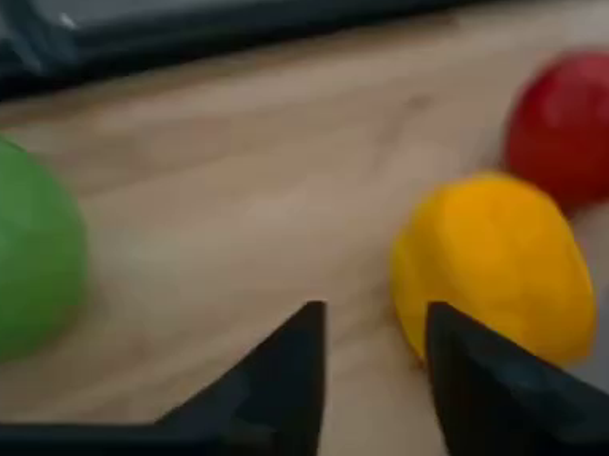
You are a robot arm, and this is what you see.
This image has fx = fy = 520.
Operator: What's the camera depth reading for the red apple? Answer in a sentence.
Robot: In this image, the depth of the red apple is roughly 256 mm.
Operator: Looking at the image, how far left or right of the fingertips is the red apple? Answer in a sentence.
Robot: The side-to-side move that centers the gripper on the red apple is 116 mm right.
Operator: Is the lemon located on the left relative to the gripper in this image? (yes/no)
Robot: no
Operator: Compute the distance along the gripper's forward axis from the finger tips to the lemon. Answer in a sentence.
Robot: Only counting the approach direction, the lemon is forward of the fingertip plane by 88 mm.
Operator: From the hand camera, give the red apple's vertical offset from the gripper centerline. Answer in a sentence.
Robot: To bring the jaws onto the red apple vertically in the wrist view, the gripper should travel 23 mm up.
